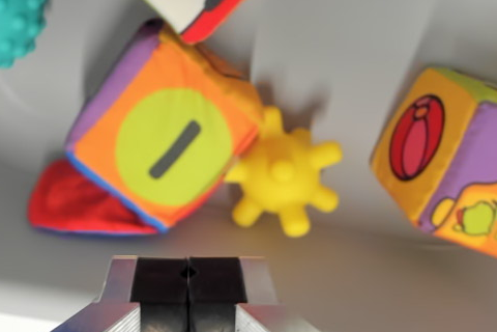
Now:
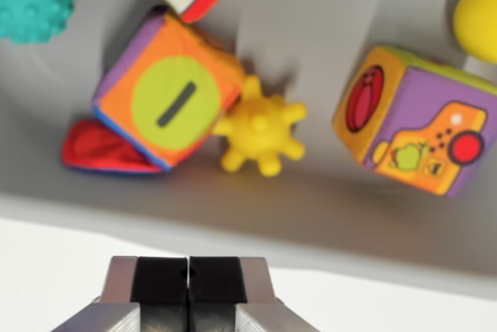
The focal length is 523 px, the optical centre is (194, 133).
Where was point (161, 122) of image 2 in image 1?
[154, 173]
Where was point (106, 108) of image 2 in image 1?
[82, 155]
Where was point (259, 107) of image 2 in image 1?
[281, 148]
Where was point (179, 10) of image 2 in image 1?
[178, 29]
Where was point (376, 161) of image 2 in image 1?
[436, 223]
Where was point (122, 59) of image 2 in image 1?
[104, 92]
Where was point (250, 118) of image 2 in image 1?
[270, 164]
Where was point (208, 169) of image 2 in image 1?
[216, 222]
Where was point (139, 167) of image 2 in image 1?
[127, 228]
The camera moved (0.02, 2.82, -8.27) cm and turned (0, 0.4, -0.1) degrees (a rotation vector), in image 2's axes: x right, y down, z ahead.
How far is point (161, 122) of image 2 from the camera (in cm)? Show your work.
Match in image 1: (154, 173)
Lens distortion: small
Corrected for the turn = (154, 173) rotated by (0, -0.4, 0.1) degrees = (150, 173)
Disparity in y = 173 - 122 = 51 px
Pixels from centre = 173 - 133 = 40 px
Depth = (focal length * move down - pixels from centre * move ahead) / disparity = (523 * 2.82 - 40 * (-8.27)) / 51 = (1474.86 - (-330.8)) / 51 = 1805.66 / 51 = 35.4 cm
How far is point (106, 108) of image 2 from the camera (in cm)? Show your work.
Match in image 1: (82, 155)
Lens distortion: small
Corrected for the turn = (82, 155) rotated by (0, -0.4, 0.1) degrees = (78, 155)
Disparity in y = 155 - 108 = 47 px
Pixels from centre = 155 - 133 = 22 px
Depth = (focal length * move down - pixels from centre * move ahead) / disparity = (523 * 2.82 - 22 * (-8.27)) / 47 = (1474.86 - (-181.94)) / 47 = 1656.8 / 47 = 35.3 cm
